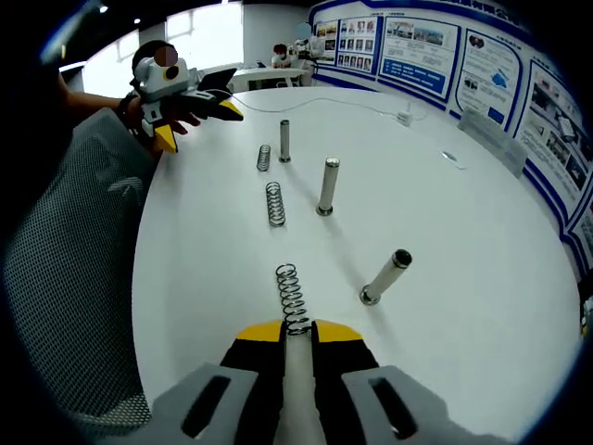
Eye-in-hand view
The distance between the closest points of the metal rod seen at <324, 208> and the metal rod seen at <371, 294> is 8.0 centimeters.
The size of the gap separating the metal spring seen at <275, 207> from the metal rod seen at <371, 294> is 9.1 centimeters.
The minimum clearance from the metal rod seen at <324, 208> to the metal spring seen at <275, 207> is 3.3 centimeters.
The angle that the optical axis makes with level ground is 48°.
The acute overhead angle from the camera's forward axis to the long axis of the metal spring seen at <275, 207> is 12°.
